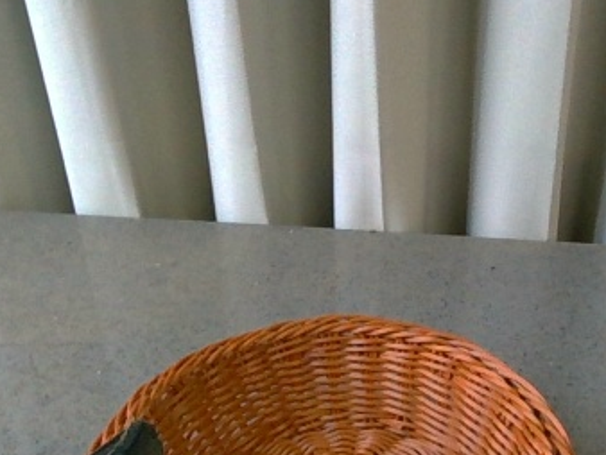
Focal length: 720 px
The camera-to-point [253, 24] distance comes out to 624 mm.
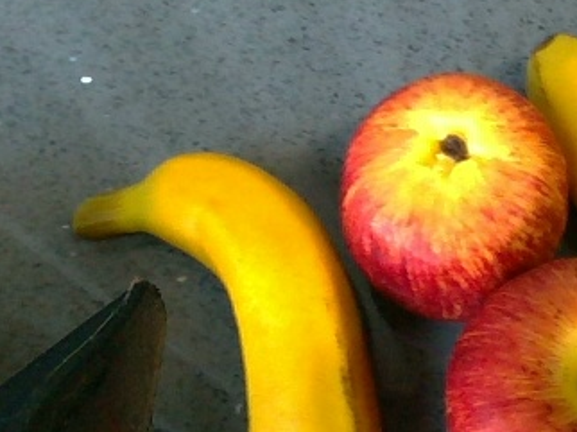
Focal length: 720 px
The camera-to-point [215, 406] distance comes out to 237 mm.
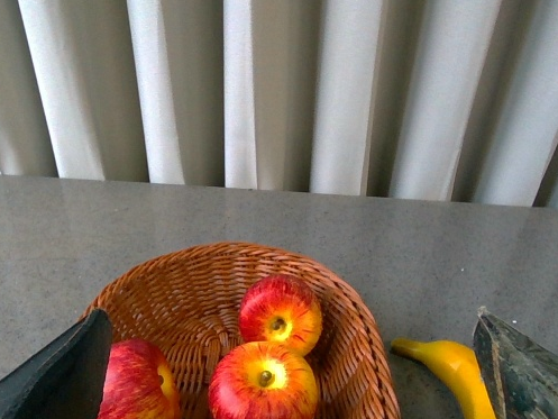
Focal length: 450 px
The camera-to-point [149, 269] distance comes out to 399 mm.
